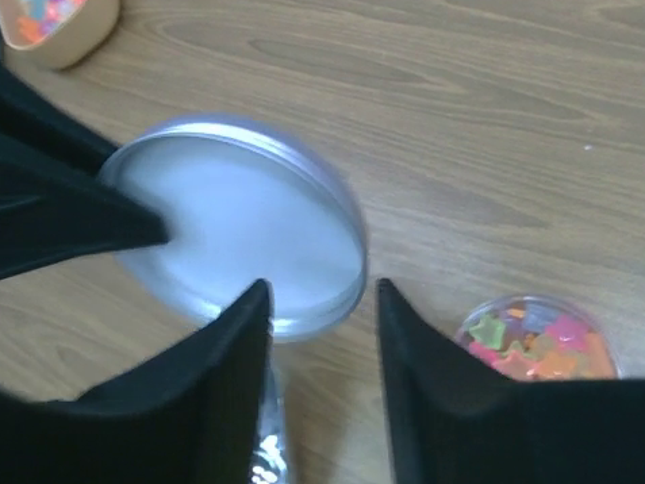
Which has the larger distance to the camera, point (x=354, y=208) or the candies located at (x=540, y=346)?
As for point (x=354, y=208) and the candies located at (x=540, y=346), the farther away is the candies located at (x=540, y=346).
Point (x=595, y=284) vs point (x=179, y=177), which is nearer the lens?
For point (x=595, y=284) versus point (x=179, y=177), closer to the camera is point (x=179, y=177).
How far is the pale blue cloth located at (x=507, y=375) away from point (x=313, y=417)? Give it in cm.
I can't see the pale blue cloth here.
